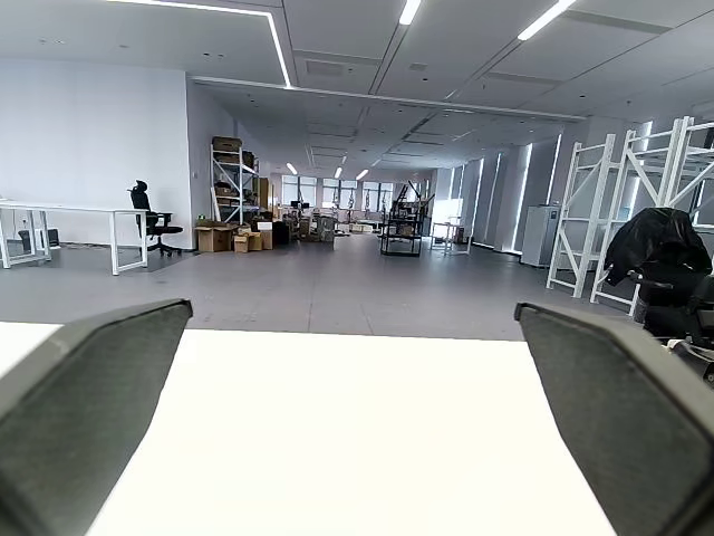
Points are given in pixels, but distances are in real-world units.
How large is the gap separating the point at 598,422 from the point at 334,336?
0.400 metres

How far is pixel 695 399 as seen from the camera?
4.9cm

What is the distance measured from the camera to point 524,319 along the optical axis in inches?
3.63

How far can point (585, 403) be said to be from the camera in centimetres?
6.9

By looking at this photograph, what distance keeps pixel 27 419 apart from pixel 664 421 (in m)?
0.093

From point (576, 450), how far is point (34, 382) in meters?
0.099

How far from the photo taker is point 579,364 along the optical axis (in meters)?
0.070

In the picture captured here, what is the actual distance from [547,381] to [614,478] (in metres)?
0.025

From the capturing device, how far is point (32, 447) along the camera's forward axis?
4.7 cm

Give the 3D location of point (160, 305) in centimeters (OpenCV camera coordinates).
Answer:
(-5.0, 0.5, 8.6)

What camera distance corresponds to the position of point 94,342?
0.197 feet

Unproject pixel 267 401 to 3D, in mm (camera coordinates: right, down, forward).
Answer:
(-80, 103, 306)

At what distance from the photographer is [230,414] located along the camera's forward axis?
0.282 metres

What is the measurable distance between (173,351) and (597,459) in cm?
10.1

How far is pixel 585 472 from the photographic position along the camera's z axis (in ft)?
0.228

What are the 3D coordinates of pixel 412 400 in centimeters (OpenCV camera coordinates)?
(5.4, 10.8, 32.4)

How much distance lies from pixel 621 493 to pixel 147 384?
0.099 metres

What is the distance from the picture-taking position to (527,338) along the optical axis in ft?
0.300
